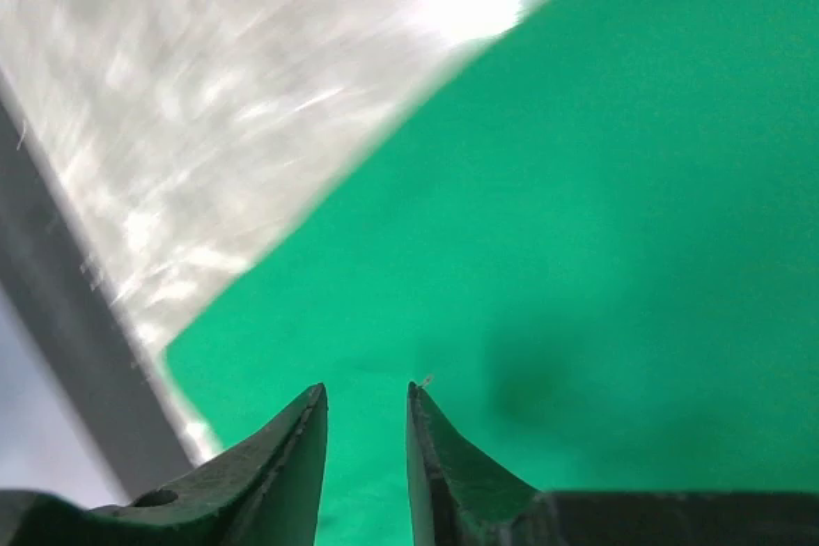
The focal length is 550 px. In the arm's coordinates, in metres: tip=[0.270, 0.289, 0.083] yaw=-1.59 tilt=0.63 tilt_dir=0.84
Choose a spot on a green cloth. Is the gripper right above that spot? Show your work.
Green cloth: at (578, 243)
Spot straight below the gripper: (465, 303)
Offset right in the image ≈ 0.037 m
Offset up in the image ≈ 0.029 m
Image right, in the arm's axes = (cos(yaw), sin(yaw)) = (cos(-1.59), sin(-1.59)) = (-0.019, -1.000)
Image up, in the arm's axes = (-sin(yaw), cos(yaw)) = (1.000, -0.019)
Move = offset right × image right + offset up × image up = 0.037 × (-0.019, -1.000) + 0.029 × (1.000, -0.019) = (0.028, -0.038) m
Goal = tip + move = (0.270, 0.289) + (0.028, -0.038) = (0.298, 0.251) m
Length of the move = √(0.028² + (-0.038)²) = 0.047 m
Lined up (within 0.02 m)? 0.047 ≥ 0.02, so no
